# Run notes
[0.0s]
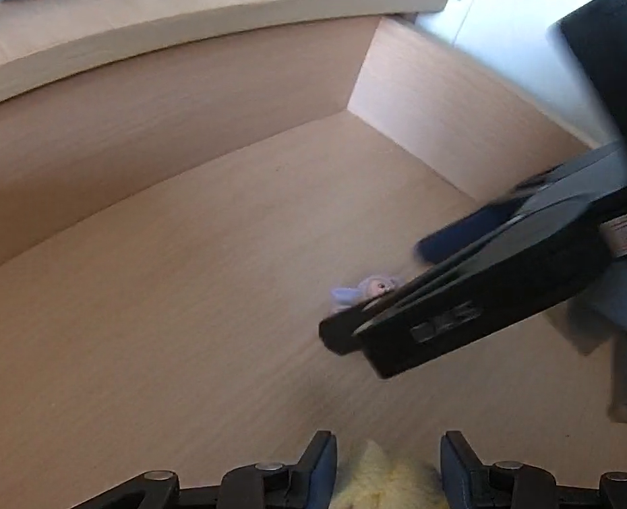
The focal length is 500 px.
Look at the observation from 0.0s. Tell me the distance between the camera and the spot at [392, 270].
around 29.4 centimetres

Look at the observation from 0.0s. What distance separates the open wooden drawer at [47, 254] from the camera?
around 24.4 centimetres

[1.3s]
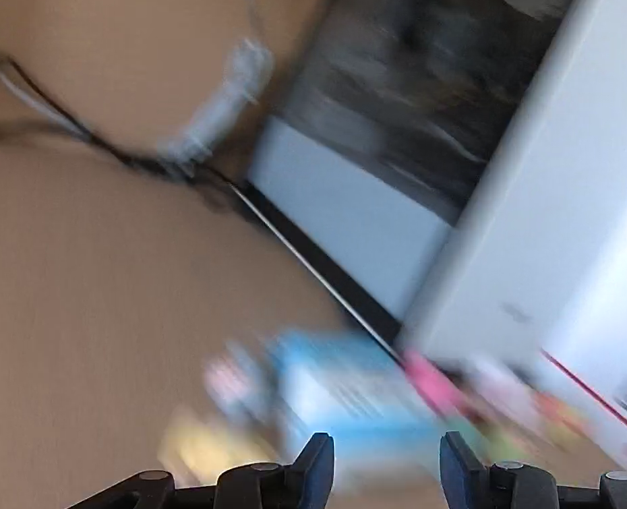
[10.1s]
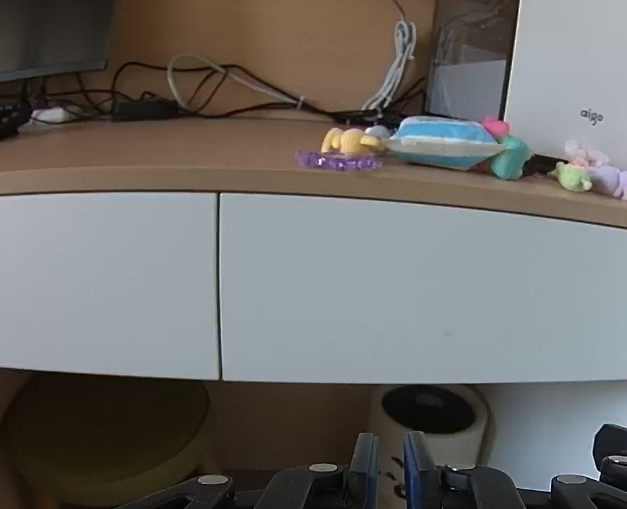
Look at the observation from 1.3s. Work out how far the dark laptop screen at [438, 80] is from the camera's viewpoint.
around 36.4 centimetres

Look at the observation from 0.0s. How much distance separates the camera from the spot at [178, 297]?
around 24.6 centimetres

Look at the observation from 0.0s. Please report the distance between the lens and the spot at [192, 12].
around 21.4 centimetres

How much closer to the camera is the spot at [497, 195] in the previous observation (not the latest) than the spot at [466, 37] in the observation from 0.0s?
6.6 centimetres

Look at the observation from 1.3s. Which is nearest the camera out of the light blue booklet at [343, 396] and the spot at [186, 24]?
the light blue booklet at [343, 396]

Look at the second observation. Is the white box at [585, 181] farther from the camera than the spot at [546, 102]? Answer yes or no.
yes

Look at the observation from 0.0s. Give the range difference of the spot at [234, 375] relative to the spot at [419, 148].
around -15.7 centimetres

